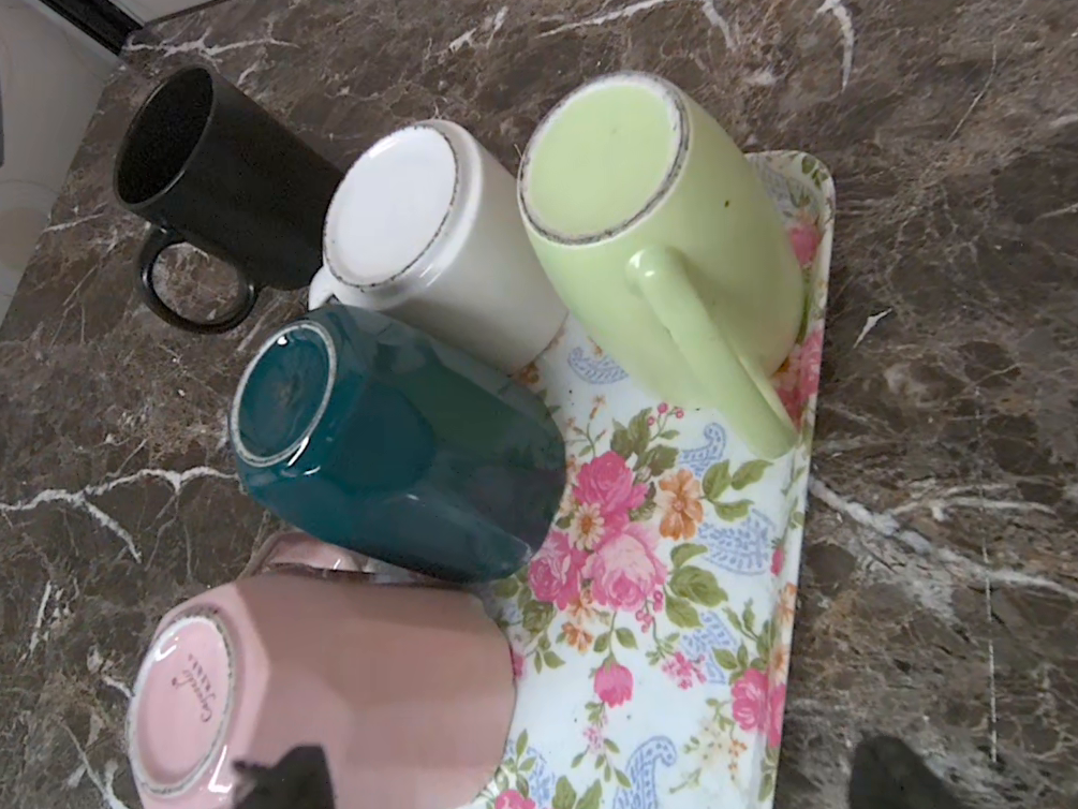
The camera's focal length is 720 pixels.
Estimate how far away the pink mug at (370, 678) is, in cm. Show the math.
True size ≈ 12.4 cm
Opposite edges: (133, 689), (511, 672)
Size in pixels = sqrt((511 - 133)^2 + (689 - 672)^2) = 378 px
Depth = focal length * true size / size in pixels = 720 * 12.4 / 378 = 23.6 cm
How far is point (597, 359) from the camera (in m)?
0.317
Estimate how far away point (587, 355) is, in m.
0.320
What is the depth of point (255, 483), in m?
0.227
